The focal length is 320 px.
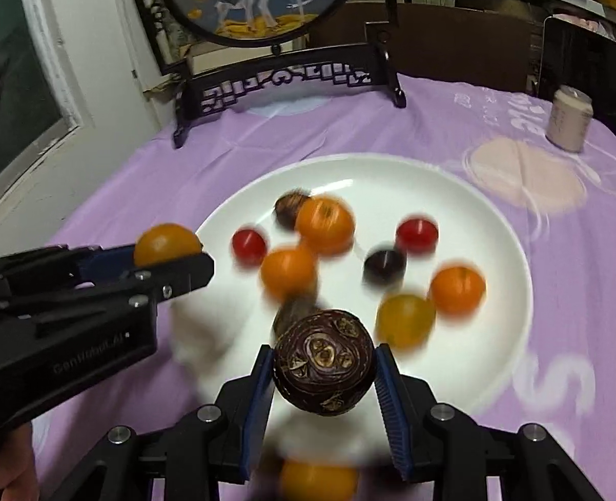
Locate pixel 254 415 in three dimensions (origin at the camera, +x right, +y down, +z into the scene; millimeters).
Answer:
(-16, 46, 79)

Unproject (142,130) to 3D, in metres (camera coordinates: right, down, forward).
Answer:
(-0.782, -0.575, 1.265)

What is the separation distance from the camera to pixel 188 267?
0.140 metres

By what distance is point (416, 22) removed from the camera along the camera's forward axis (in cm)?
83.8

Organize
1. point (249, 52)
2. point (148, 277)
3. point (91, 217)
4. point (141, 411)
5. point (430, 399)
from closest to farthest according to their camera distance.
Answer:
point (430, 399) → point (148, 277) → point (141, 411) → point (91, 217) → point (249, 52)

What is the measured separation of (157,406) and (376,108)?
0.483m

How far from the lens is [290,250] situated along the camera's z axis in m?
0.207

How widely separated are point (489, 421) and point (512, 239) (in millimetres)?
129

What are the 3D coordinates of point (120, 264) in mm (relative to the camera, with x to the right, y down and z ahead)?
(-102, 6, 150)

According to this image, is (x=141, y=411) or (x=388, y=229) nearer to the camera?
(x=141, y=411)

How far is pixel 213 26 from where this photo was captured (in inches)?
15.60

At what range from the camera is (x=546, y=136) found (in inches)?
14.11

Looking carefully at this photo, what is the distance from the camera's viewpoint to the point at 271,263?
0.207 m

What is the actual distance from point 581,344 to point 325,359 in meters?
0.203

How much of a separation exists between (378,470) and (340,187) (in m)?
0.238

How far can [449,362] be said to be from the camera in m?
0.173

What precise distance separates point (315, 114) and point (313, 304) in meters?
0.369

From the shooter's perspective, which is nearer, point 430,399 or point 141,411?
point 430,399

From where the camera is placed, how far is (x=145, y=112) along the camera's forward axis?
48.96 inches

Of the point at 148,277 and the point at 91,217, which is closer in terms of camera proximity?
the point at 148,277

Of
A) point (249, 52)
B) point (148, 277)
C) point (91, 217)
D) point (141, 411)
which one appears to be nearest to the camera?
point (148, 277)

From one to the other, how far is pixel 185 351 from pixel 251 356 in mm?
45

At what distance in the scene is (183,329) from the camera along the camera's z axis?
19.6 cm
